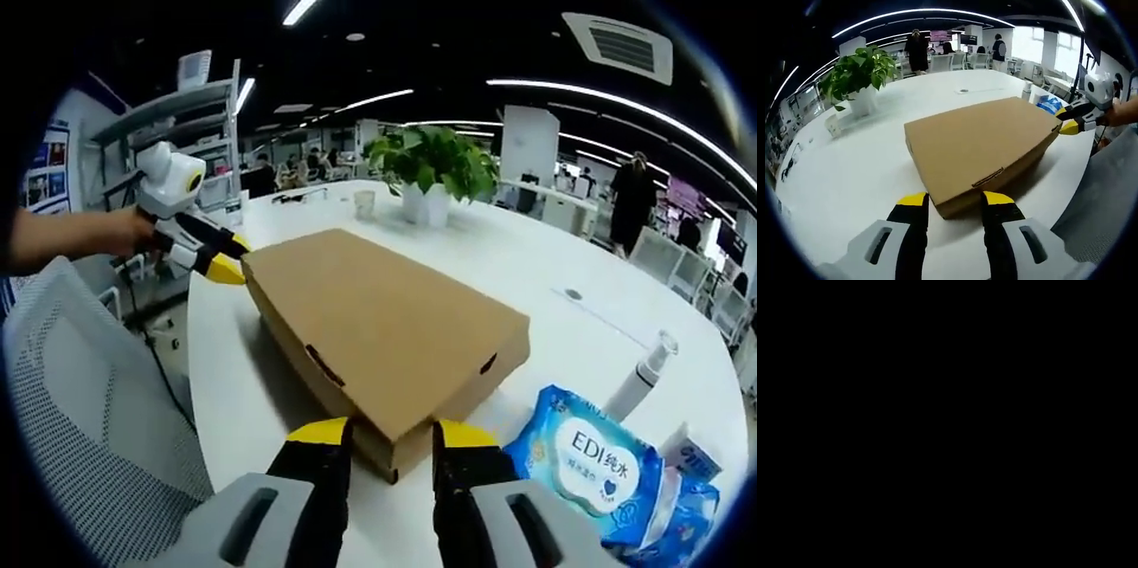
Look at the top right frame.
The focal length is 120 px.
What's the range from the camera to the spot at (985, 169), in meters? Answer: I'd say 0.124 meters.
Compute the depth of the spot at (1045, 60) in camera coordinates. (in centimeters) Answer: It's about 311.5 centimeters away.
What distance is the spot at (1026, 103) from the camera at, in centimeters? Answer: It's about 25.0 centimeters away.
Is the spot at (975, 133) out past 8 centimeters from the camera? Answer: Yes.
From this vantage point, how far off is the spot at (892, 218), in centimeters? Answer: Its depth is about 6.2 centimeters.
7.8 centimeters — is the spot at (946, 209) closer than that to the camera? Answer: No.
